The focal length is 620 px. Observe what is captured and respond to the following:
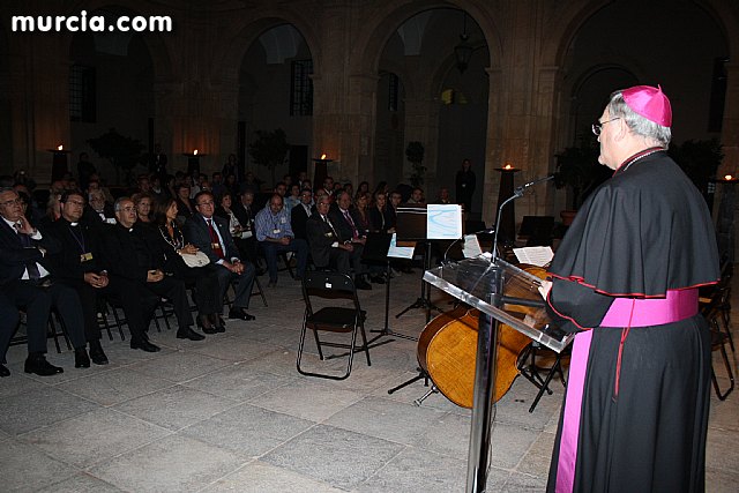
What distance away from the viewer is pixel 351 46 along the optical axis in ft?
53.1

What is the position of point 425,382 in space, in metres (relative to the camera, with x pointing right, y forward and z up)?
(0.47, 5.24, -1.15)

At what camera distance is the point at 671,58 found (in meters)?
18.2

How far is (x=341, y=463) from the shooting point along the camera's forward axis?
3803mm

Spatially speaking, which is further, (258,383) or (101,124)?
(101,124)

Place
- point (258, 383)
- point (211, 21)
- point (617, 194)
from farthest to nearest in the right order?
point (211, 21)
point (258, 383)
point (617, 194)

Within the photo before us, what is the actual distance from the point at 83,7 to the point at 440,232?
14.2 meters

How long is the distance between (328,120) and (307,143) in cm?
846

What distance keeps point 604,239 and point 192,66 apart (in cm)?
1822

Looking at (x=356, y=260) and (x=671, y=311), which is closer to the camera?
(x=671, y=311)

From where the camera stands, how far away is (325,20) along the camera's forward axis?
16375mm

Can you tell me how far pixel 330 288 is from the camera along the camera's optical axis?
550 centimetres

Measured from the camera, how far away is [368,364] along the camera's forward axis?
5770mm

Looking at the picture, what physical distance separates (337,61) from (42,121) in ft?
25.1

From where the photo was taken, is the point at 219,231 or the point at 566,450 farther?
the point at 219,231

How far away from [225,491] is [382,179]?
70.9 ft

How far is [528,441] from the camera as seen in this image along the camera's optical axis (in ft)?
13.9

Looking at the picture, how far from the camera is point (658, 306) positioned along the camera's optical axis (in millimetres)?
2346

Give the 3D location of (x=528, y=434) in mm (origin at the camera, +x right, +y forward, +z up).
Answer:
(1110, 4348, -1316)

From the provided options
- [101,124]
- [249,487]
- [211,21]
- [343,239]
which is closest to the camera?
[249,487]

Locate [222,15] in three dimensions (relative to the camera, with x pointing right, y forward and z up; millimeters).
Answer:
(-4324, 18266, 6783)

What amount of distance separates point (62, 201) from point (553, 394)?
4931 mm

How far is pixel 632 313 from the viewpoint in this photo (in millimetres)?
2338
